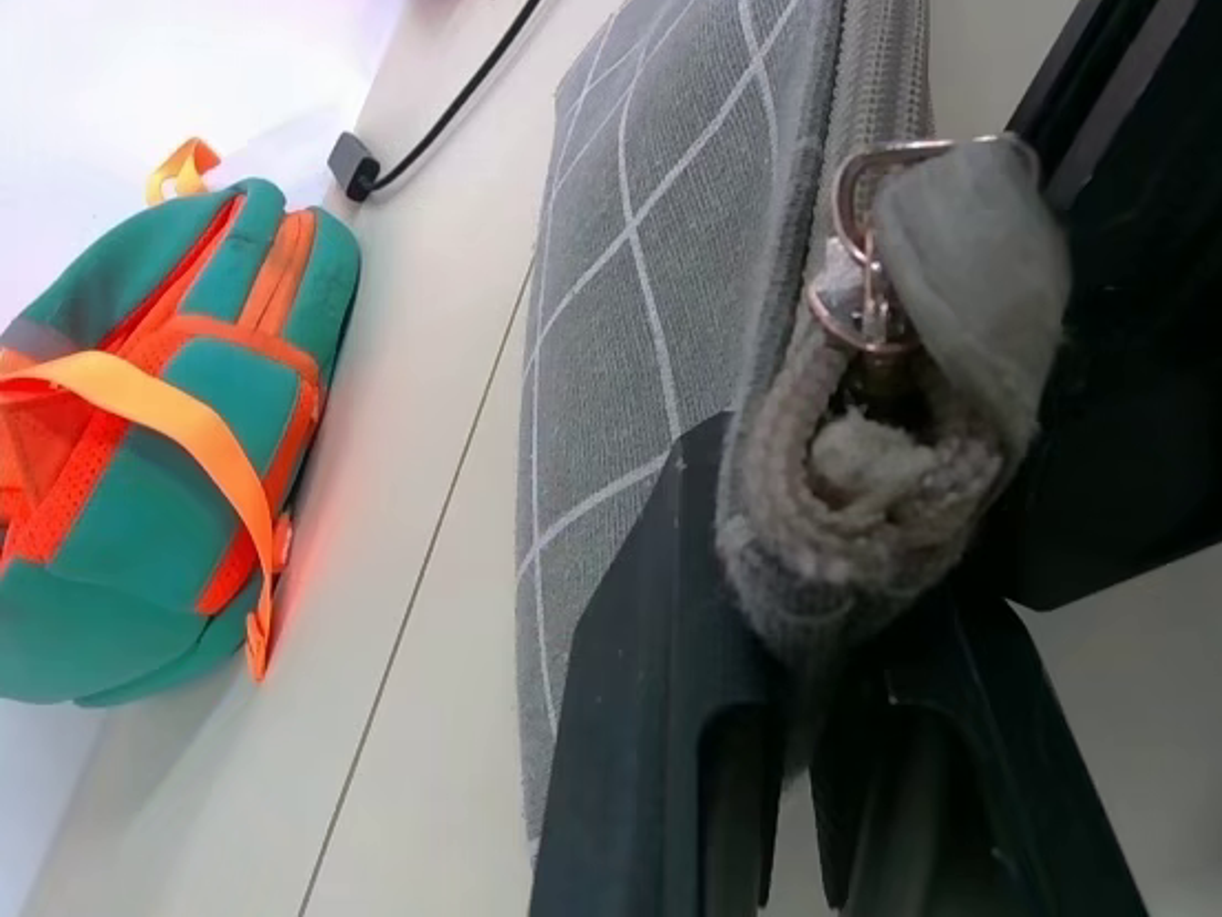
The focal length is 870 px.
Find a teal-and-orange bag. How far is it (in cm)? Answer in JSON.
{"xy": [164, 376], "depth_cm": 30.3}
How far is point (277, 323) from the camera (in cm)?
34.7
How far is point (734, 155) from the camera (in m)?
0.117
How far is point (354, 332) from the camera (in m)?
0.412
